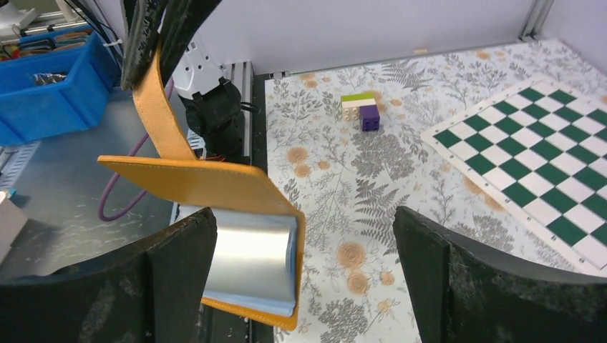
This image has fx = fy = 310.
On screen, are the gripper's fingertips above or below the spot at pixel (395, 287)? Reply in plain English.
In the photo, the gripper's fingertips are above the spot at pixel (395, 287).

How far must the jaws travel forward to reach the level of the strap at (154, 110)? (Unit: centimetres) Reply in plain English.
Along the gripper's pointing direction, the strap at (154, 110) lies ahead of the fingertips by 3.7 cm.

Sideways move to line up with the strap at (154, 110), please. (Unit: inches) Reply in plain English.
Seen from the wrist camera, the strap at (154, 110) is offset from the fingertips by 2.8 in left.

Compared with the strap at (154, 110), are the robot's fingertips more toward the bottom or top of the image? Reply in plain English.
The robot's fingertips are nearer the bottom of the image than the strap at (154, 110).

